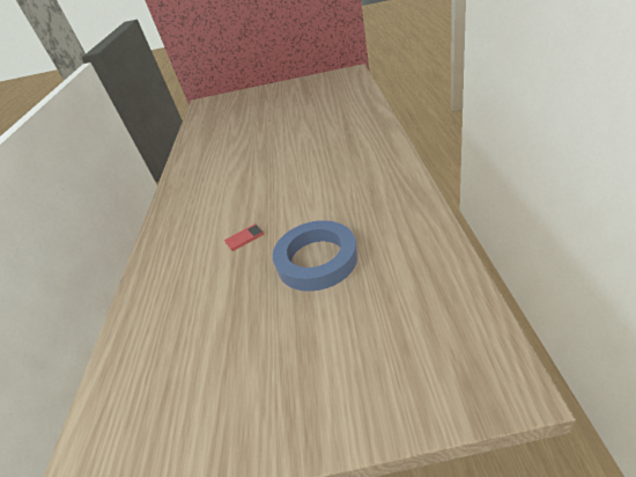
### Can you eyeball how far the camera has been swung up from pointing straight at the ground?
50°

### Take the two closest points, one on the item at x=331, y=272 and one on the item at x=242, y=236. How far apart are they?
5.4 cm

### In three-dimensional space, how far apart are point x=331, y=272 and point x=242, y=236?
18.5 cm

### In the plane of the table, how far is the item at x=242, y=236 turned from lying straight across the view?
32°

